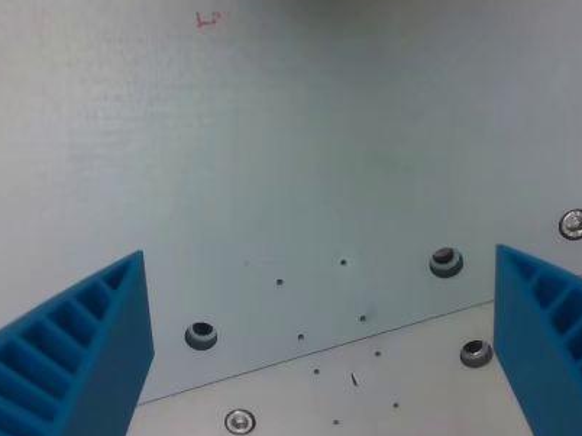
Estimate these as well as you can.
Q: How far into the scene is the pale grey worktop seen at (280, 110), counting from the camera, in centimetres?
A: 43.8
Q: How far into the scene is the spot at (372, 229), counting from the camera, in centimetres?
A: 46.7
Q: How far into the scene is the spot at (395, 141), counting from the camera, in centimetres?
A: 44.5
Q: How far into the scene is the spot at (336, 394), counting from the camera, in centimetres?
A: 51.3
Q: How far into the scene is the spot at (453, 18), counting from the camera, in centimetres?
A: 41.9
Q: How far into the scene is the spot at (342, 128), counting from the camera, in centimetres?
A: 44.2
